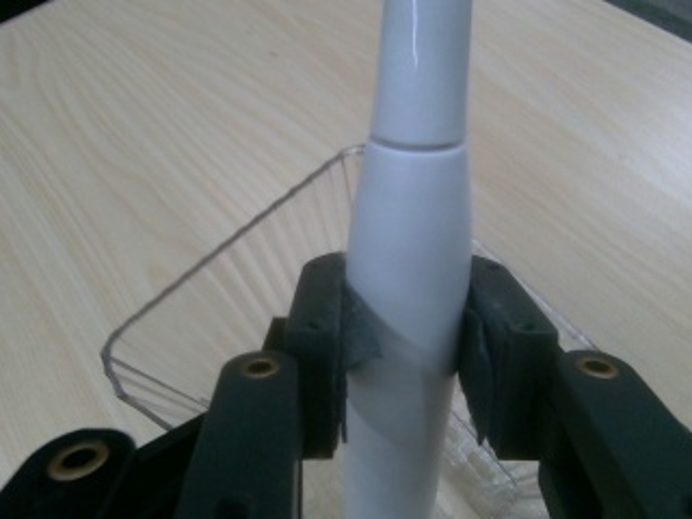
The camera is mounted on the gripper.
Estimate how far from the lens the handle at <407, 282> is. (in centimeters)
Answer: approximately 8.5cm
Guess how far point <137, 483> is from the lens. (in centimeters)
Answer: approximately 6.1cm
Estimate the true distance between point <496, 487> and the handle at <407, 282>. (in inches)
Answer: approximately 5.8in
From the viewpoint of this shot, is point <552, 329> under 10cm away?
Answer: yep
